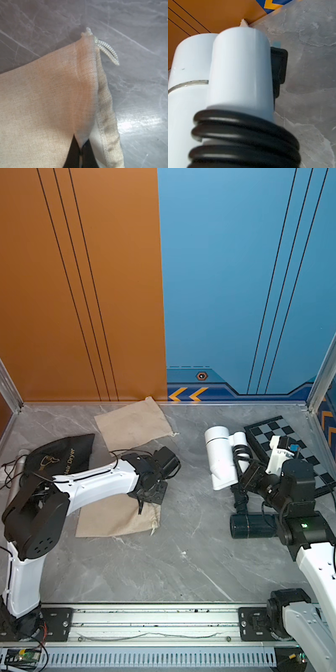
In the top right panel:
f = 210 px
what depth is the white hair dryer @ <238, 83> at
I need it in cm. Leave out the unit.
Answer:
9.4
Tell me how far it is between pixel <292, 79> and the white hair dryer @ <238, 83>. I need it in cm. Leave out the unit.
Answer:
34.1
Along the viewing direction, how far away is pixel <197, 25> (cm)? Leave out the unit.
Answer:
68.8
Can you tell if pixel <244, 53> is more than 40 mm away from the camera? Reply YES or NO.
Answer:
YES
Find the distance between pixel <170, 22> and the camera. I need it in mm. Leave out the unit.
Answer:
689
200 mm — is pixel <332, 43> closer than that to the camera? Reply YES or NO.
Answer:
NO
